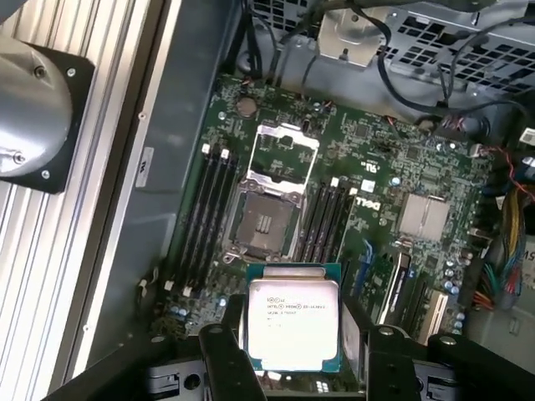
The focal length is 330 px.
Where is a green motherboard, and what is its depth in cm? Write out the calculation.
Pixel: (298, 179)
Edges: (182, 201), (467, 265)
Apparent size = √((467 - 182)² + (265 - 201)²) = 292 px
True size ≈ 31.0 cm
Distance = focal length · true size / apparent size = 330 · 31.0 / 292 = 35.0 cm
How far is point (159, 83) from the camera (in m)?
0.20
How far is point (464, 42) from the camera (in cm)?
28.5
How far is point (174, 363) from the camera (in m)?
0.10
